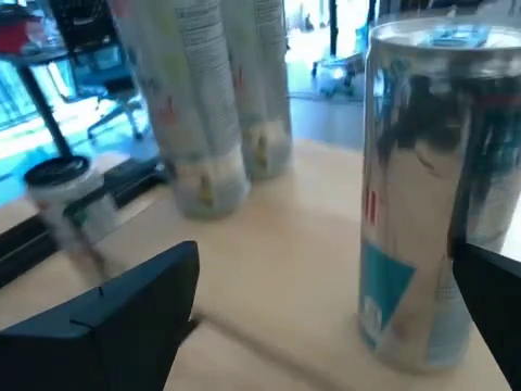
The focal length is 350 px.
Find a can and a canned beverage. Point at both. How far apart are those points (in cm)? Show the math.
Can: at (170, 28), depth ≈ 17.7 cm
Canned beverage: at (64, 179), depth ≈ 29.9 cm
Difference in the image plane ≈ 15.4 cm
Depth difference = 29.9 - 17.7 = 12.2 cm
Straight-line distance = √(difference in the image plane² + depth difference²) = √(15.4² + 12.2²) = 19.6 cm
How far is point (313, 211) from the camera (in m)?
0.252
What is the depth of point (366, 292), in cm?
14.1
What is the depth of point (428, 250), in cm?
10.8
